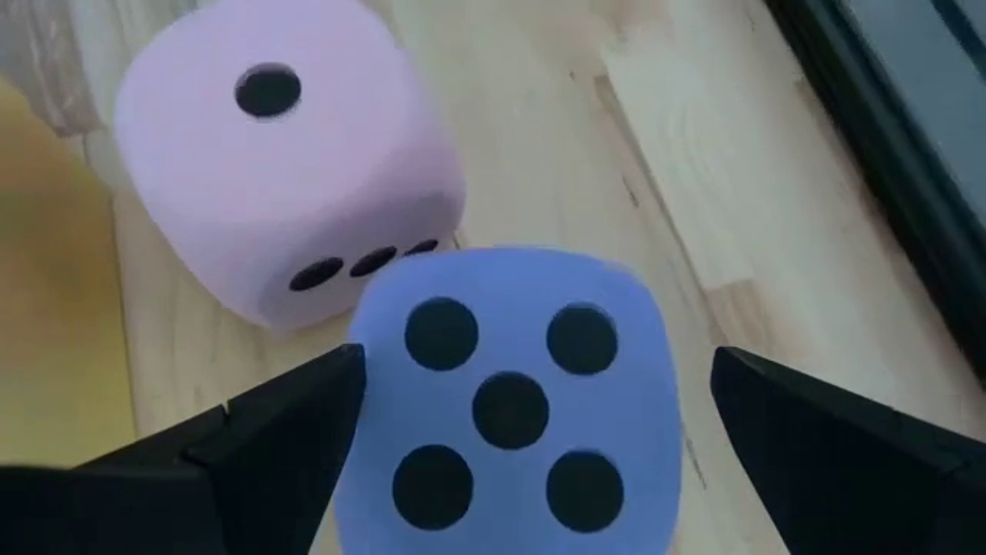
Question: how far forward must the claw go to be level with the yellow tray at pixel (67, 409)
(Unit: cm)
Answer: 2.5 cm more.

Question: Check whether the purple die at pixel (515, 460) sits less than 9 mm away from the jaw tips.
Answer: no

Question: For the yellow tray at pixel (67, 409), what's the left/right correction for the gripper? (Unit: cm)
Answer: For the yellow tray at pixel (67, 409): 13.4 cm to the left.

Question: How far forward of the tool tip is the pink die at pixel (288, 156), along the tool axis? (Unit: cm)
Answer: That'd be 3.2 cm.

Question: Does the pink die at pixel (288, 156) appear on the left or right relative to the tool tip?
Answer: I'd say left.

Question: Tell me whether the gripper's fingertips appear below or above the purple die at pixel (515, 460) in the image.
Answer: In the image, the gripper's fingertips are above the purple die at pixel (515, 460).

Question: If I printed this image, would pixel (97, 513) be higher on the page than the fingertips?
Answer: No.

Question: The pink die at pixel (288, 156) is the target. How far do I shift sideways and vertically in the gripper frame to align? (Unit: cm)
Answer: The in-plane displacement from the gripper axis to the pink die at pixel (288, 156) amounts to 6.3 cm to the left and 4.0 cm up.

